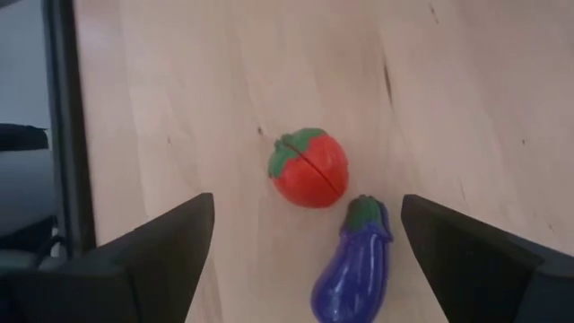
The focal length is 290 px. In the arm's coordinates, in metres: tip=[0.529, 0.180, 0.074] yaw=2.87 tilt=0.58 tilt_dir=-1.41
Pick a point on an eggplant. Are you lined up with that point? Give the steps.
Eggplant: pixel (350, 288)
Where the gripper would land: (334, 209)
Error right in the image ~ 0.010 m
Error up in the image ~ -0.039 m
Image right, in the arm's axes = (cos(yaw), sin(yaw)) = (cos(2.87), sin(2.87)) = (-0.963, 0.268)
Image up, in the arm's axes = (-sin(yaw), cos(yaw)) = (-0.268, -0.963)
Move = error right * image right + error up * image up = 0.010 * (-0.963, 0.268) + (-0.039) * (-0.268, -0.963) = (0.001, 0.040) m
Goal = tip + move = (0.529, 0.180) + (0.001, 0.040) = (0.530, 0.220) m
Length of the move = sqrt(0.001**2 + 0.040**2) = 0.040 m
Lined up (within 0.02 m)? 0.040 >= 0.02, so no
